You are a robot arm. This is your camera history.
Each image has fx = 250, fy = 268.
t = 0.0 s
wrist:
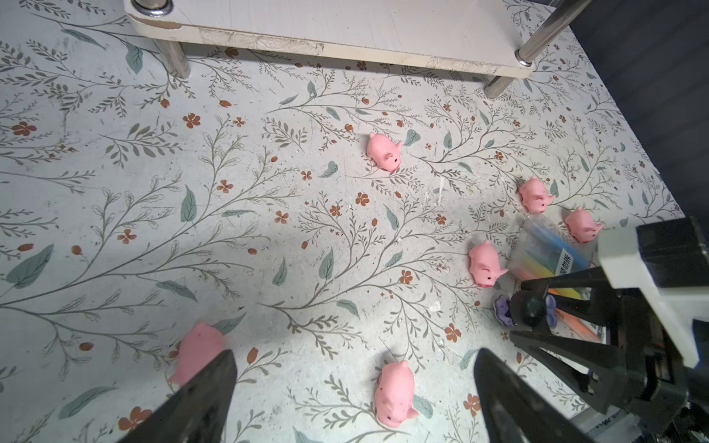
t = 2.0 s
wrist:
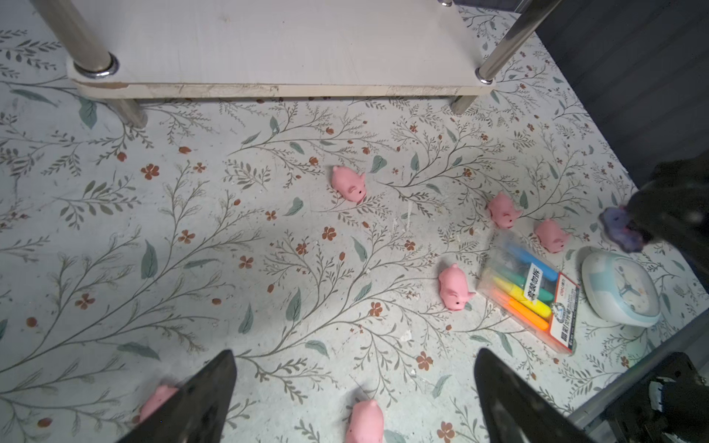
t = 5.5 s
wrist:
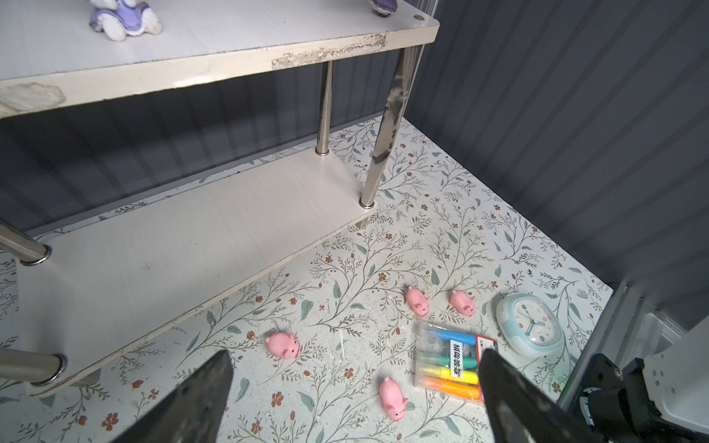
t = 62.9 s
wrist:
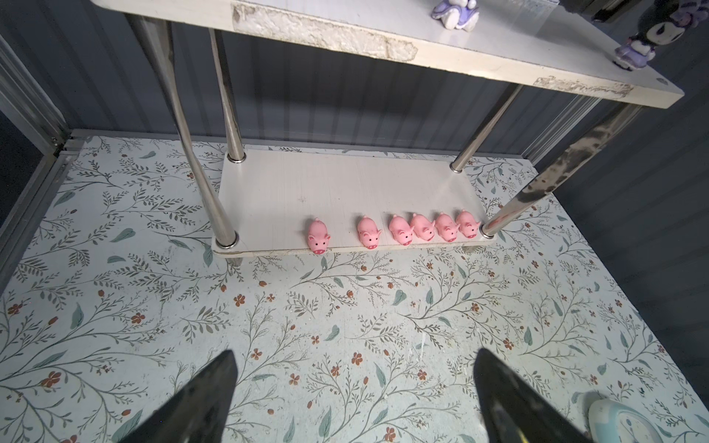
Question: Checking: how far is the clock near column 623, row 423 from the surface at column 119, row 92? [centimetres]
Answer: 99.9 cm

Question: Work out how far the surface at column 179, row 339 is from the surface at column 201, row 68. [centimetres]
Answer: 43.4 cm

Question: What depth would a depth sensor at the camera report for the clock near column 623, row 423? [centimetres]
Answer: 37.9 cm

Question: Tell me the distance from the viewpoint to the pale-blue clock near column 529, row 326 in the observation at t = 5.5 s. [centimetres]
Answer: 43.1 cm

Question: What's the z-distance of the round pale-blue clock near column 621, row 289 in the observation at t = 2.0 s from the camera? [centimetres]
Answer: 34.3 cm

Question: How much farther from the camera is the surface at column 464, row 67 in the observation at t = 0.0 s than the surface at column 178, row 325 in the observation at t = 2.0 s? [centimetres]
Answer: 11.1 cm

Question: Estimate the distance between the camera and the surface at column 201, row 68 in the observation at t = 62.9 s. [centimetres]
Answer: 45.8 cm

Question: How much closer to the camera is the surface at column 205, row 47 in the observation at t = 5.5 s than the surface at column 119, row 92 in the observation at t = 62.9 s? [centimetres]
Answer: 30.7 cm

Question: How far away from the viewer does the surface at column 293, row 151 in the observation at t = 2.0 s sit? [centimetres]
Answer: 31.7 cm

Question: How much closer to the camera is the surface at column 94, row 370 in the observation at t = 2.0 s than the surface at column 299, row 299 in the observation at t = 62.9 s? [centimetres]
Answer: 20.3 cm

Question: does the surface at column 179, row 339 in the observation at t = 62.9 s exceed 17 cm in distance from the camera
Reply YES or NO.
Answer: YES

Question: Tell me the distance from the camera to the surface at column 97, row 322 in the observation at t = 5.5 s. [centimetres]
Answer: 30.6 cm

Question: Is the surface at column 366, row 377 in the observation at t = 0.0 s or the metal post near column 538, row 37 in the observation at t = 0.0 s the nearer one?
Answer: the surface at column 366, row 377 in the observation at t = 0.0 s

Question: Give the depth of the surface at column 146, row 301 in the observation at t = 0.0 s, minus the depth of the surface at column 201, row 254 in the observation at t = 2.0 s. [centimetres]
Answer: -4.6 cm

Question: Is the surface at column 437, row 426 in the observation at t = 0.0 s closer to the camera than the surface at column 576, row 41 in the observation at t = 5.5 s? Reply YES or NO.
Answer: YES

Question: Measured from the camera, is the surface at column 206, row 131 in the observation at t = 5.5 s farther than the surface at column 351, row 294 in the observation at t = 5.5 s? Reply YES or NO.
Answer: YES

